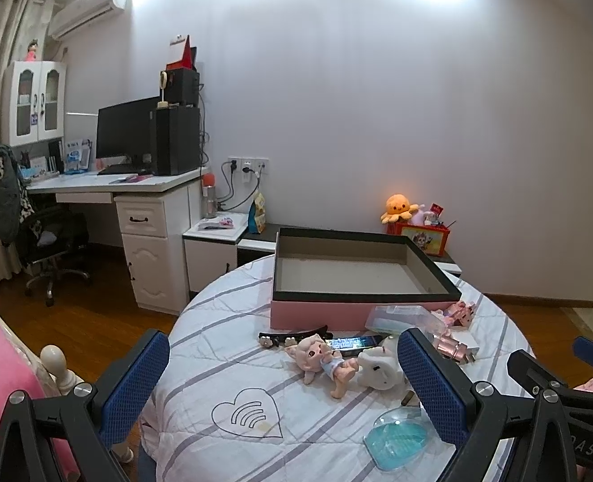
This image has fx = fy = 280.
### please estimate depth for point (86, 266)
1.71 metres

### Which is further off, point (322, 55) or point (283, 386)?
point (322, 55)

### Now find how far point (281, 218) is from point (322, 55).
1.02 metres

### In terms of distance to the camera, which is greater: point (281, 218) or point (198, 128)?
point (281, 218)

